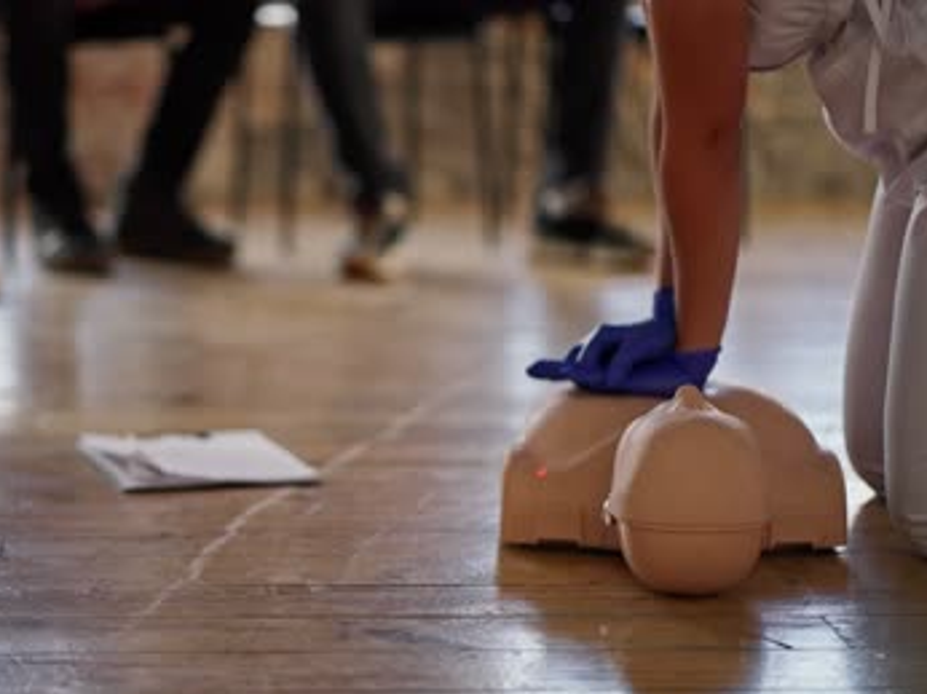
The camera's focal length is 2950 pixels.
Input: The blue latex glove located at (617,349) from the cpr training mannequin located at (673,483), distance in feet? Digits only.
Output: 1
